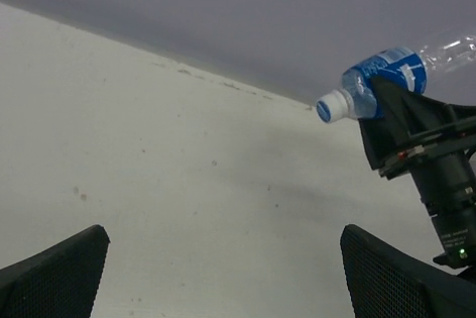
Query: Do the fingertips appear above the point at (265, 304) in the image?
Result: yes
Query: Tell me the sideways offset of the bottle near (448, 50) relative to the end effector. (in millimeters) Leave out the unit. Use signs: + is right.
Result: +232
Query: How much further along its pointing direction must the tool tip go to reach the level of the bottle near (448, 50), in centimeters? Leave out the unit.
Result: 30.3
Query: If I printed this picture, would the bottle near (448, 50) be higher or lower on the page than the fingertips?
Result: higher
